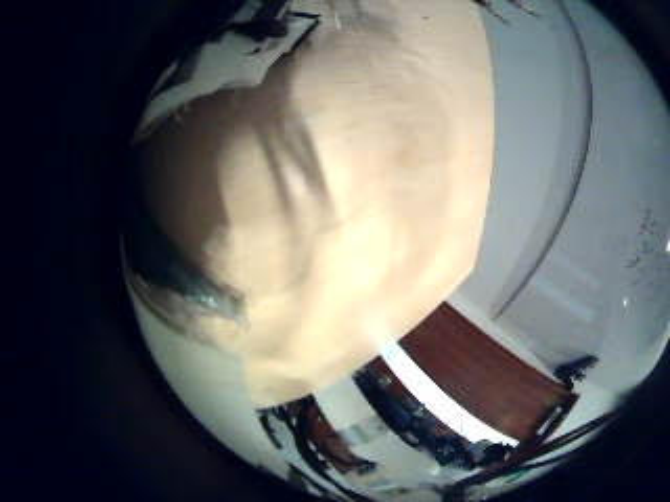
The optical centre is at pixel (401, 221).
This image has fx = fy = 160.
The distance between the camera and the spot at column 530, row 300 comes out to 70.8 centimetres.
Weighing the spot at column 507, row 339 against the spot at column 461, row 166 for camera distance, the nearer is the spot at column 461, row 166.
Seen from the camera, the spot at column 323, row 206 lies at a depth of 6.9 centimetres.
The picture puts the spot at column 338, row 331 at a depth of 11.0 centimetres.
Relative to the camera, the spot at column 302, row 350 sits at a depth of 9.3 centimetres.
